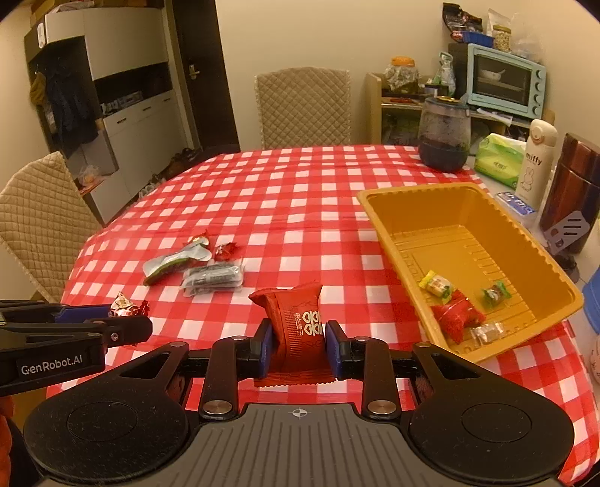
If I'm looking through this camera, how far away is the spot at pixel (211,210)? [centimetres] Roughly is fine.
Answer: Approx. 51 centimetres
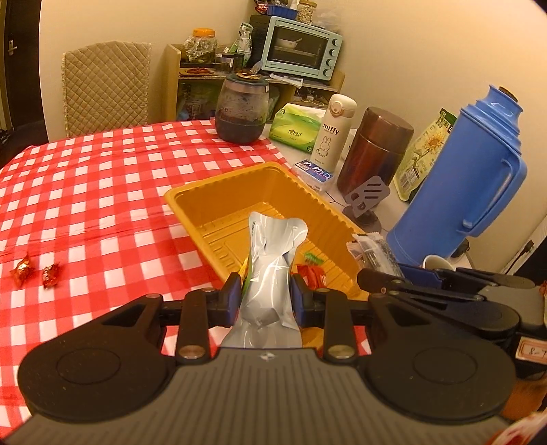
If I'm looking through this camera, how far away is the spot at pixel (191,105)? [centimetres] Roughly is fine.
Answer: Approx. 128 centimetres
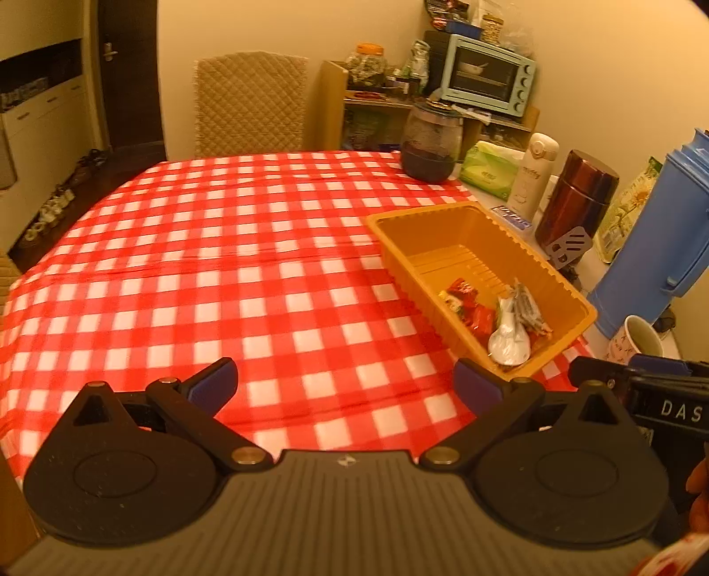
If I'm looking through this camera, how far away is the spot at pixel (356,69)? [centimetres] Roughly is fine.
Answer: Approx. 111 centimetres
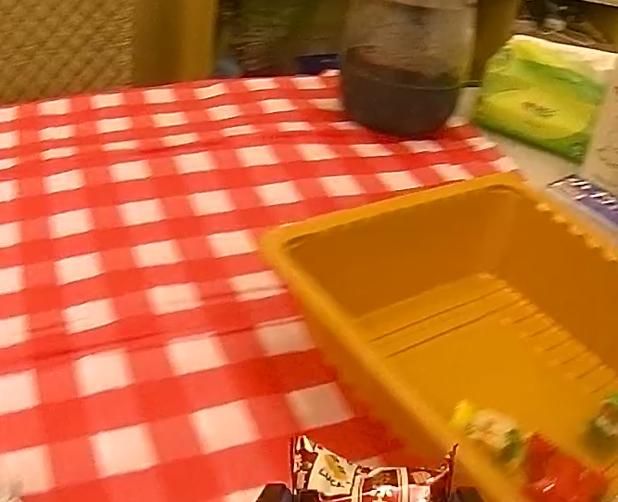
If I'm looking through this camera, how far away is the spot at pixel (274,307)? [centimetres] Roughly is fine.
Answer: Approx. 43 centimetres
